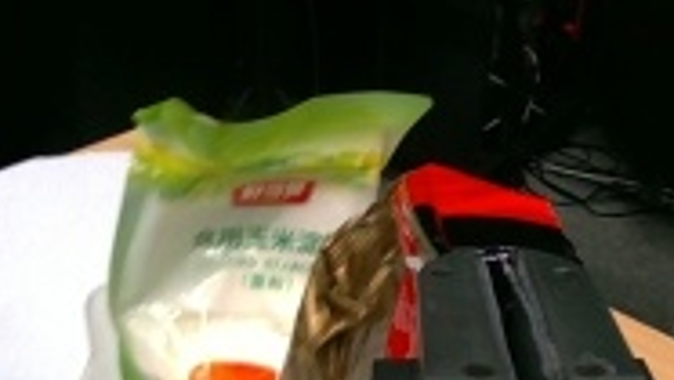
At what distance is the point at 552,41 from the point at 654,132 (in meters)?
0.373

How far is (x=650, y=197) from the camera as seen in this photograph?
190.7cm

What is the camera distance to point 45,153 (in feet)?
4.890

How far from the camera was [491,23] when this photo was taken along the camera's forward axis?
168.3cm

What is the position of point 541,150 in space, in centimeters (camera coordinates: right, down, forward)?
(55.3, -10.7, 209.3)

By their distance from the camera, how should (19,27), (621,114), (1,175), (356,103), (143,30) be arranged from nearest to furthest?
(356,103)
(1,175)
(19,27)
(143,30)
(621,114)

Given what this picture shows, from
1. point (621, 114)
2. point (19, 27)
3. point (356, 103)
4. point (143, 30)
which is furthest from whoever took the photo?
point (621, 114)

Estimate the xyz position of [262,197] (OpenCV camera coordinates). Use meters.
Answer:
(-0.033, 0.004, 0.366)

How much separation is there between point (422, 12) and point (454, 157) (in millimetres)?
343

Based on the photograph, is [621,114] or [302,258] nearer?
[302,258]

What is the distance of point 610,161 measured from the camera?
2.090 m

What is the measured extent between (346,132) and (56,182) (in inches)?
13.83

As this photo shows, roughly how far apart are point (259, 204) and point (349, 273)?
0.120 metres

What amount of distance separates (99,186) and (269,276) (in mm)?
300

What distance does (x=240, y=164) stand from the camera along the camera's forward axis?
343 millimetres

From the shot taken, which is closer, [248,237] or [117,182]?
[248,237]

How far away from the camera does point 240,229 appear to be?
0.376 m

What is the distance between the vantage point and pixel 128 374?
0.386 m

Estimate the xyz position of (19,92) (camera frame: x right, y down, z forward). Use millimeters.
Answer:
(-524, -159, 1405)

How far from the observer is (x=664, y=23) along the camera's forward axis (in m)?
1.722

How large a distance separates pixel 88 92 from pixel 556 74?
117.4cm

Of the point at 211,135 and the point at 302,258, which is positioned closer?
the point at 211,135

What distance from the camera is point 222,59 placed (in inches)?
66.21
